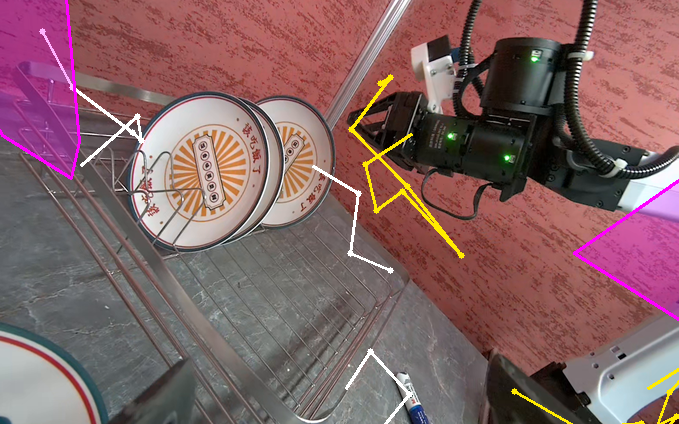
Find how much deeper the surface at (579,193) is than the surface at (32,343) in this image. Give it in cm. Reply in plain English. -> I'd say 6.8 cm.
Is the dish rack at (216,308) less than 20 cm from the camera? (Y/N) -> N.
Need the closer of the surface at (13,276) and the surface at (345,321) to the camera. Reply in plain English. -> The surface at (13,276), it seems.
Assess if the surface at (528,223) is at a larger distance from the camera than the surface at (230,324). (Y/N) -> Y.
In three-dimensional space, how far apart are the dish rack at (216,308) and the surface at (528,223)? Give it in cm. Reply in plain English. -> It's about 67.6 cm.
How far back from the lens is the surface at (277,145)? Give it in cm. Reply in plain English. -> Roughly 35.8 cm.
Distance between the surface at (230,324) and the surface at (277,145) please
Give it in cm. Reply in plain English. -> It comes to 20.1 cm.
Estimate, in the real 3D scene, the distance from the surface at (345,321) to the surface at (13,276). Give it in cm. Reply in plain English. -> They're about 36.8 cm apart.
